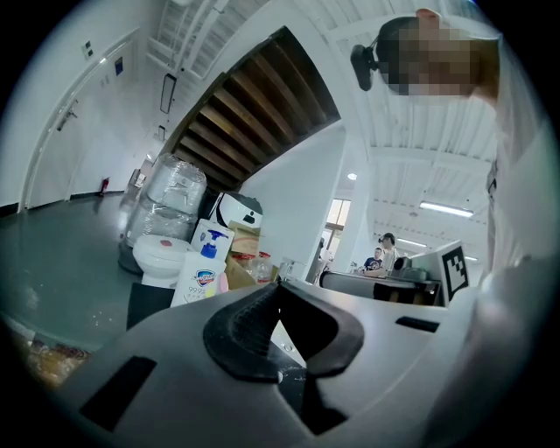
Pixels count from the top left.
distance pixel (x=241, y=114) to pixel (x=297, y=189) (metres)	1.14
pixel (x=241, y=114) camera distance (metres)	1.28
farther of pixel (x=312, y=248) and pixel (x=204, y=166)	pixel (x=204, y=166)
